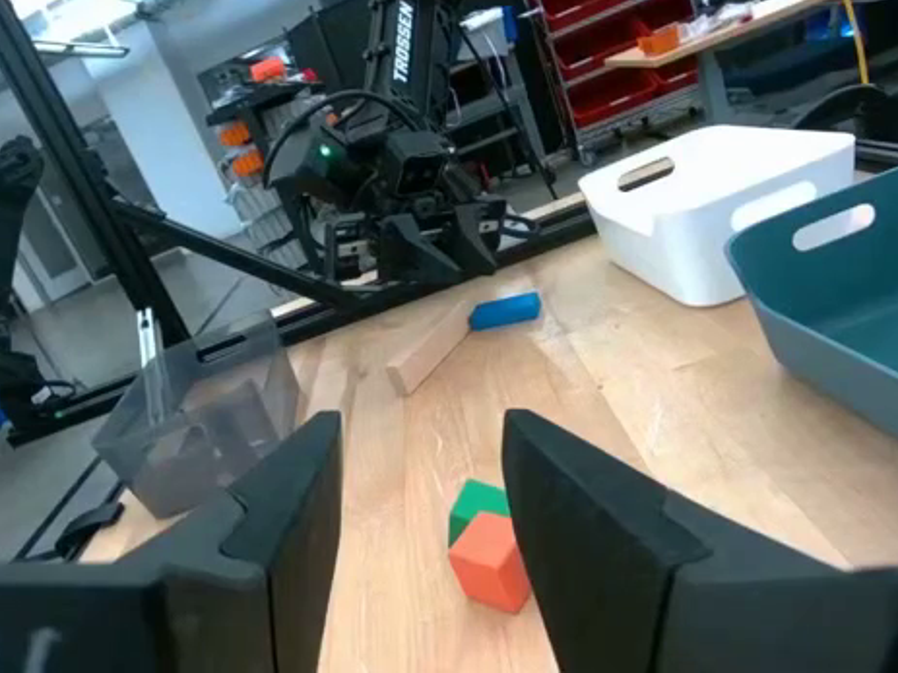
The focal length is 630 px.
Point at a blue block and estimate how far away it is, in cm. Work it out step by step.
Pixel: (514, 311)
Opposite edges: (471, 319), (539, 304)
Span in the image = √((539 - 471)² + (319 - 304)²) = 70 px
True span ≈ 6.3 cm
Depth = focal length × true span / span in the image = 630 × 6.3 / 70 = 56.7 cm
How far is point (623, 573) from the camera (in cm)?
6.6
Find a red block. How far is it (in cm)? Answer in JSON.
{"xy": [483, 555], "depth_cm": 28.8}
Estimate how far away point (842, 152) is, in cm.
40.4
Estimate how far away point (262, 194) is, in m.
2.834
